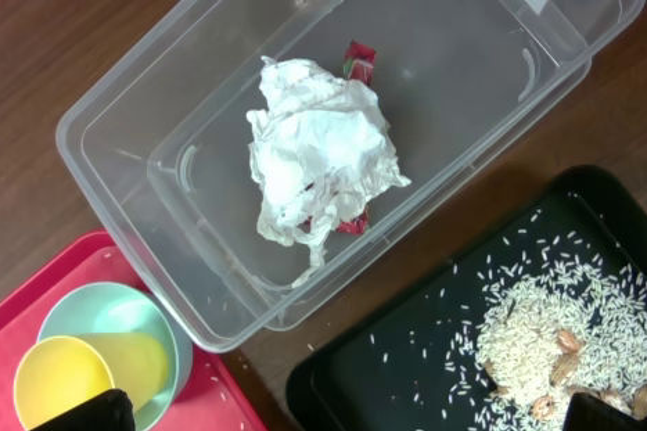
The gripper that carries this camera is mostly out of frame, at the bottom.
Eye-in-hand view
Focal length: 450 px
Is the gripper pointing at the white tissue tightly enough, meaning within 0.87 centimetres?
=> no
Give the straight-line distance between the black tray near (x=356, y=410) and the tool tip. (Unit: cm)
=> 27.1
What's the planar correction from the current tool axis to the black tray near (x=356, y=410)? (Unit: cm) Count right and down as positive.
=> [0.6, 19.0]
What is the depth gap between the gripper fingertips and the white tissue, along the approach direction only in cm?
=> 24.1
